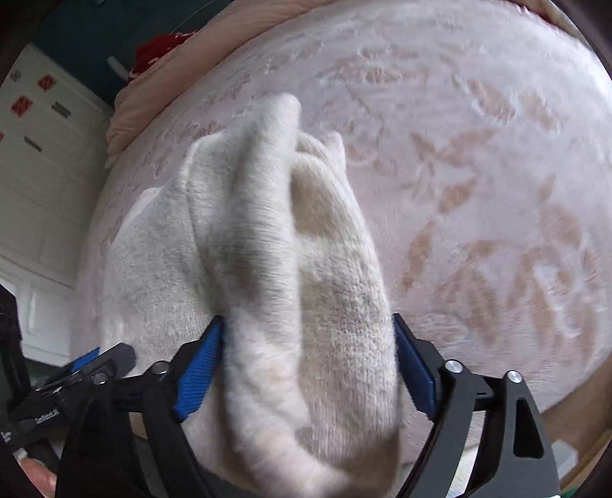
I'd like the distance from the camera to point (461,150). Use cm. Answer in a sentence.
=> The distance between the camera and point (461,150) comes out to 13.3 cm.
Which one is less deep in the scene, point (122,149) or point (319,55)? Answer in a sentence.
=> Looking at point (122,149) and point (319,55), the camera sits closer to point (319,55).
I need to know: is point (375,309) over 6.6 cm from the camera? (Y/N)
=> Y
In terms of distance from the camera, by what margin does point (222,205) exceed point (342,432) (cm)? Answer in a sentence.
=> Subtracting the depth of point (342,432) from that of point (222,205) gives 4.2 cm.
In this picture, how far from the camera is point (368,325) (cm)? Answer in a sentence.
=> The picture puts point (368,325) at a depth of 8.7 cm.
what is distance between point (342,432) and point (368,325)
Use cm. Answer in a sentence.
=> As the crow flies, point (342,432) to point (368,325) is 4.8 cm.
